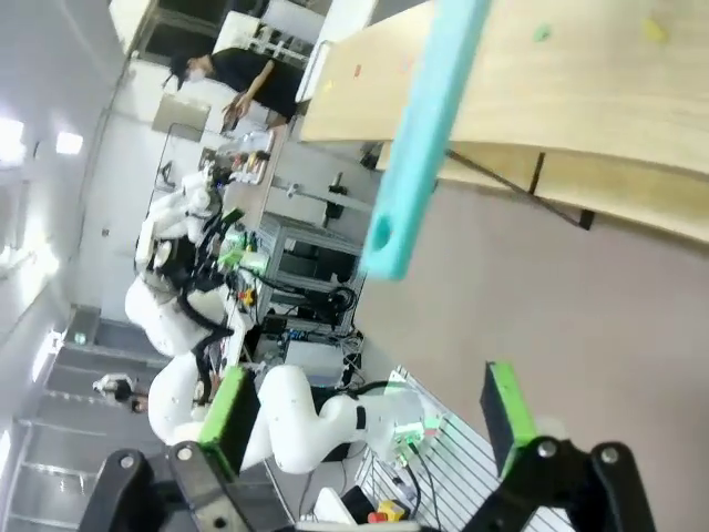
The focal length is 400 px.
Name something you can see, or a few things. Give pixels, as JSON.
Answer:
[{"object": "teal duster handle", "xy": [427, 123]}]

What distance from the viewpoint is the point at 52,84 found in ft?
7.534

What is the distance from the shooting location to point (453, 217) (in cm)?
81.6

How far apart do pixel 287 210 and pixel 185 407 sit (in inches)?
107.16

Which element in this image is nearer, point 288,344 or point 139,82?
point 288,344

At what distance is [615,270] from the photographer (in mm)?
492

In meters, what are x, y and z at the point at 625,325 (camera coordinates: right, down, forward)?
(0.379, 0.071, 0.465)

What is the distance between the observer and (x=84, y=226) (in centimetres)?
487.3

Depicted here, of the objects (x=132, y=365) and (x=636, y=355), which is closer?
(x=636, y=355)

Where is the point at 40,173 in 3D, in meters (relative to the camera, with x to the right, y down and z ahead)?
(-2.771, -0.891, 2.672)

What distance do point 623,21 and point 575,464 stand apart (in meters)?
0.287

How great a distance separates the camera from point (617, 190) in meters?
0.361

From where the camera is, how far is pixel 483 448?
2.618ft

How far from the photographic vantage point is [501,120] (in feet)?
0.971

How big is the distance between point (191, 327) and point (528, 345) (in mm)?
617

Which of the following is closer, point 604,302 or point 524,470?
point 524,470

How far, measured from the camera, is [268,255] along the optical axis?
7.327ft

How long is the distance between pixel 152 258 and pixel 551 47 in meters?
0.626
